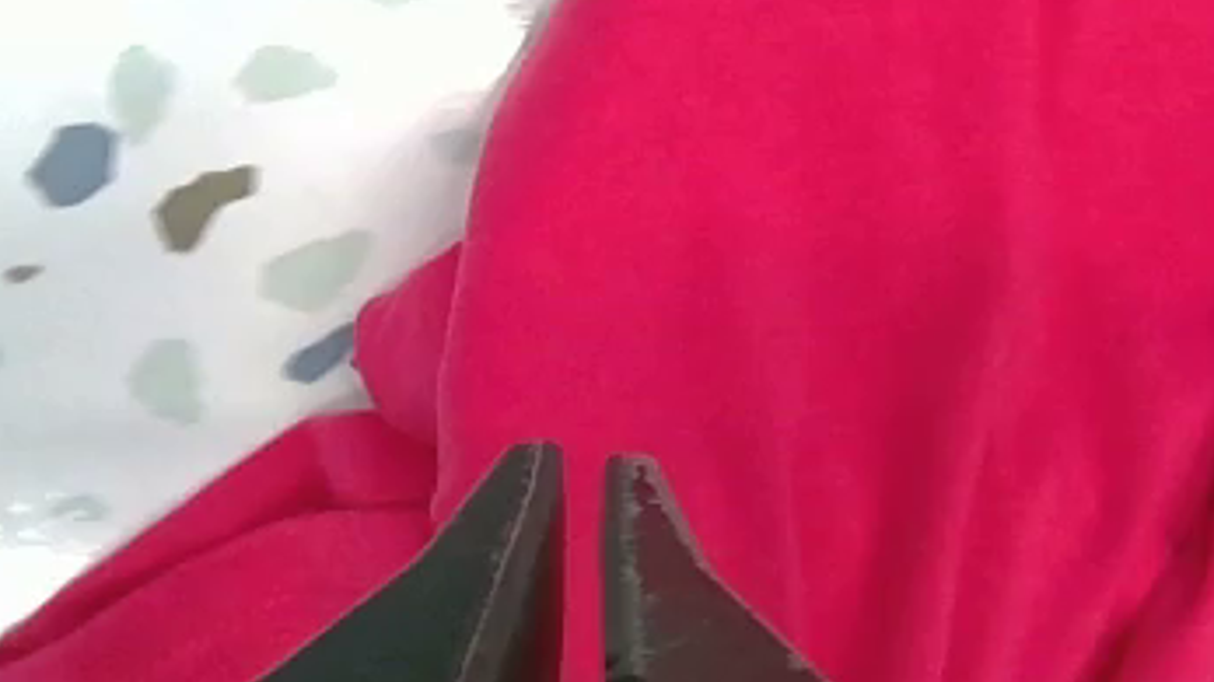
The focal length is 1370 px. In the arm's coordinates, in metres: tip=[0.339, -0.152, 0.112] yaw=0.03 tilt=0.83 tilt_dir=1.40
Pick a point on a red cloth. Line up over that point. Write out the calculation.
Red cloth: at (1135, 197)
Where the gripper would land: (494, 378)
Error right in the picture ~ 0.136 m
Error up in the picture ~ 0.031 m
Picture right, in the arm's axes = (cos(yaw), sin(yaw)) = (cos(0.03), sin(0.03)) = (1.000, 0.030)
Picture up, in the arm's axes = (-sin(yaw), cos(yaw)) = (-0.030, 1.000)
Move = error right * picture right + error up * picture up = 0.136 * (1.000, 0.030) + 0.031 * (-0.030, 1.000) = (0.135, 0.035) m
Target = tip + move = (0.339, -0.152) + (0.135, 0.035) = (0.474, -0.117) m
Distance to move = sqrt(0.135**2 + 0.035**2) = 0.139 m
Lined up before the move (within 0.02 m)? 0.139 >= 0.02, so no
